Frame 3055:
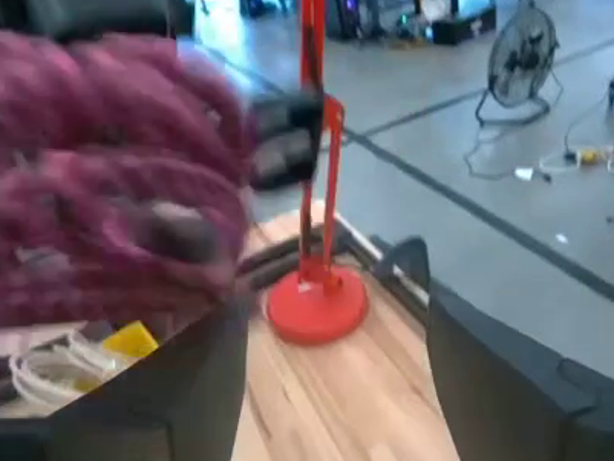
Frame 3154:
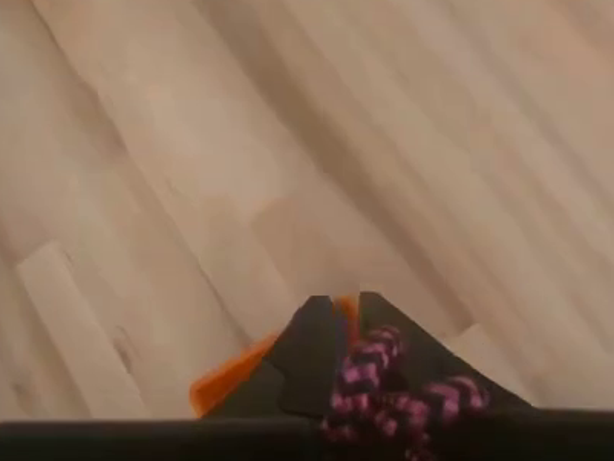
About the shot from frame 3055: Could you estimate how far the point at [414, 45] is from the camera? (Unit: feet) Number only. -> 14.9
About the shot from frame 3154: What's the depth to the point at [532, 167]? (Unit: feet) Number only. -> 1.1
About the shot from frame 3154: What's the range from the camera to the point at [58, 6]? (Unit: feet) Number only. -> 1.4
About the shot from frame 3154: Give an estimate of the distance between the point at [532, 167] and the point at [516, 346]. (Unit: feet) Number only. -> 0.4
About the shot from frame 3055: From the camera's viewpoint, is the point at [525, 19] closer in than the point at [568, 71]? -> Yes.
